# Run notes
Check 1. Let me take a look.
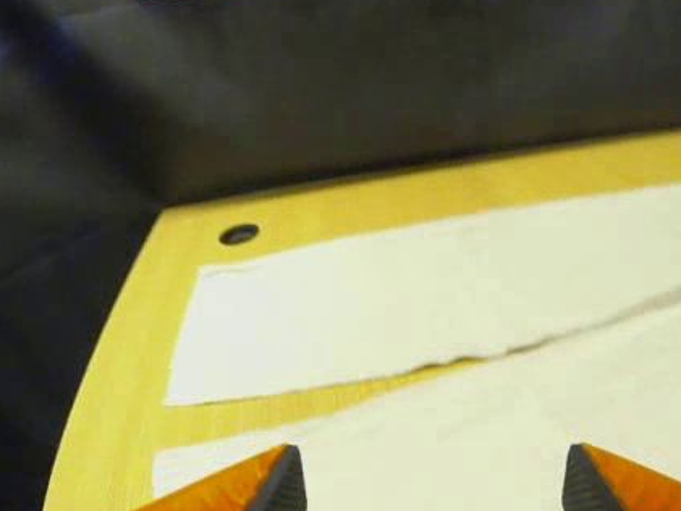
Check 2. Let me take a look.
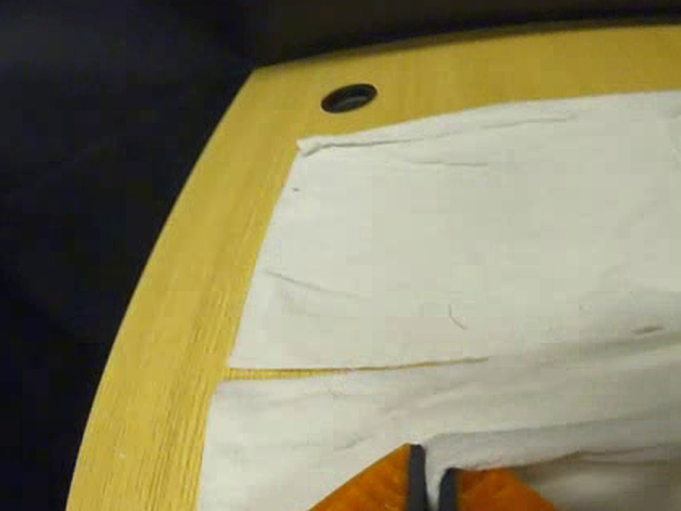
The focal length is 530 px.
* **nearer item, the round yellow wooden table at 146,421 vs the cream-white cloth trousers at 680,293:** the cream-white cloth trousers
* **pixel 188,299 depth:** 0.292 m
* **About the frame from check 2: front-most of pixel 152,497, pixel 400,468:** pixel 400,468
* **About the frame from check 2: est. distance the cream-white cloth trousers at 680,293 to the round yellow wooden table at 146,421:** 0.263 m
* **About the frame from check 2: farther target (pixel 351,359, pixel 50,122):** pixel 50,122
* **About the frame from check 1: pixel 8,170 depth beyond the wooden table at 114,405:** 0.209 m
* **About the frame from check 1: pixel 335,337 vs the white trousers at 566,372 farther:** pixel 335,337
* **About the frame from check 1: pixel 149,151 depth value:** 0.602 m
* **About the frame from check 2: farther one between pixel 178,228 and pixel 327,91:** pixel 327,91
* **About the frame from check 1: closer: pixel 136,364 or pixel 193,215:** pixel 136,364
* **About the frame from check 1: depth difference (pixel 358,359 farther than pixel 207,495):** 0.247 m
